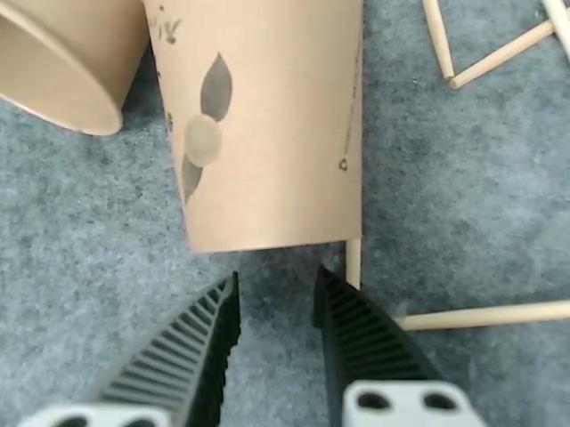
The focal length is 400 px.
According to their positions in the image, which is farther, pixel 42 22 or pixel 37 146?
pixel 37 146

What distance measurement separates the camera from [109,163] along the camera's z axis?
14.4 cm

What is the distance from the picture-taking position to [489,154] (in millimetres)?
126

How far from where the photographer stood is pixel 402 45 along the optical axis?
13.4 cm

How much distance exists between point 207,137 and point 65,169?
0.261 ft

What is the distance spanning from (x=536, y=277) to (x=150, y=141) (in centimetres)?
13.1

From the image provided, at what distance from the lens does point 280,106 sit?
8.9 centimetres

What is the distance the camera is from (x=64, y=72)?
0.15m

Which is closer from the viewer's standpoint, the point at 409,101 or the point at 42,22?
the point at 42,22

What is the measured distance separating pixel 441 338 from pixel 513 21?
103 millimetres

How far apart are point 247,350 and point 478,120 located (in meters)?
0.10

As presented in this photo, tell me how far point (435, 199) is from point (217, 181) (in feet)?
0.23

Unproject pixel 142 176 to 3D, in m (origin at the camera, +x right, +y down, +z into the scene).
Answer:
(-0.046, -0.011, 0.141)

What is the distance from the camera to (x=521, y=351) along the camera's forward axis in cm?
11.8

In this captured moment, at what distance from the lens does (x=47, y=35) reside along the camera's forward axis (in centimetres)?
9.3

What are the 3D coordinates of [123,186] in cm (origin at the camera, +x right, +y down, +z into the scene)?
(-5.3, -0.8, 14.2)

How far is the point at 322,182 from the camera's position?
0.09 m

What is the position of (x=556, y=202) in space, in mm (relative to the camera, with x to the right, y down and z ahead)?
(85, -2, 122)

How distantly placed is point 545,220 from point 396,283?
4.8 cm

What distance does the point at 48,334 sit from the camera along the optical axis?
0.14m
